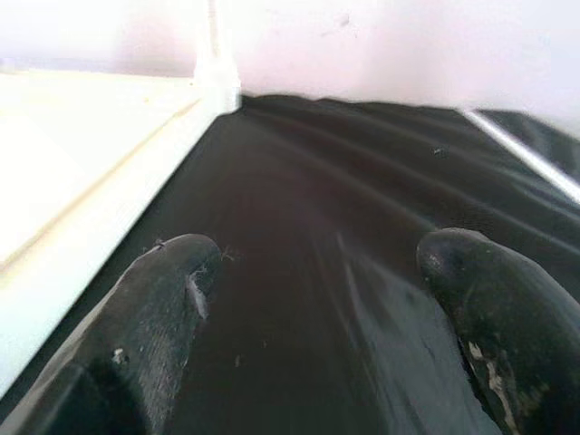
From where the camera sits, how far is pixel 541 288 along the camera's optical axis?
6.7cm

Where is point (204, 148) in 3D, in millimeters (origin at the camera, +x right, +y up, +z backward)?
(-96, 73, -415)

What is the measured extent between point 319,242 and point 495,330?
205 millimetres

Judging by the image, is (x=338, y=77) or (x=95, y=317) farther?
(x=338, y=77)

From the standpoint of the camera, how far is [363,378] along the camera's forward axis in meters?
0.18

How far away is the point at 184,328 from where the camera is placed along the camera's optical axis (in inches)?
2.99

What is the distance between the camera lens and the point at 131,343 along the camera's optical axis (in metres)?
0.06

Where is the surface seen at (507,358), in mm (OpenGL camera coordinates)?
(40, -27, -67)

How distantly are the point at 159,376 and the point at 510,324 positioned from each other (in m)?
0.06

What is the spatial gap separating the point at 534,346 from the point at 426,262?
0.04m

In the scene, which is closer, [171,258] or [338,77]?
[171,258]

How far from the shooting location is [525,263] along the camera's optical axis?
2.89 inches

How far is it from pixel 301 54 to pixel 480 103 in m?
0.27

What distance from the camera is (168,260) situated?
79 millimetres

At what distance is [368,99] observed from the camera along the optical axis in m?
0.55

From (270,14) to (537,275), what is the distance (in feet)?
1.71

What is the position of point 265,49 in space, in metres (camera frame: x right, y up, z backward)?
(-0.034, 0.233, -0.521)

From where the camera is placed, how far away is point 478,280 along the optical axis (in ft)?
0.25

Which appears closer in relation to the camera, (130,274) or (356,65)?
(130,274)

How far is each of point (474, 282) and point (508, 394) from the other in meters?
0.02

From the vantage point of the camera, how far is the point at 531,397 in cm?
6.2
